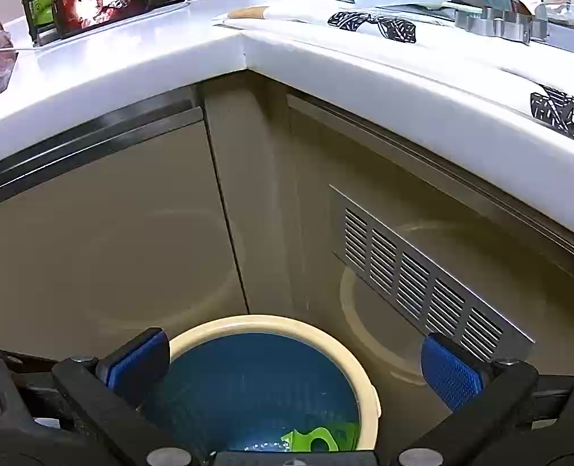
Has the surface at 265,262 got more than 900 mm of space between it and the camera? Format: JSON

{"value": false}

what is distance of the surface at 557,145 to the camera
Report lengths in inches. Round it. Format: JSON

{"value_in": 6}

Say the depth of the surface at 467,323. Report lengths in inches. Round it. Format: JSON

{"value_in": 12}

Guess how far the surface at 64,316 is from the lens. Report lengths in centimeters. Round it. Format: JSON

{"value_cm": 44}

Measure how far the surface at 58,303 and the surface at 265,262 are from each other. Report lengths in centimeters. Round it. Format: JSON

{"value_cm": 27}

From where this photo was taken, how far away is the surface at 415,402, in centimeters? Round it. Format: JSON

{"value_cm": 43}

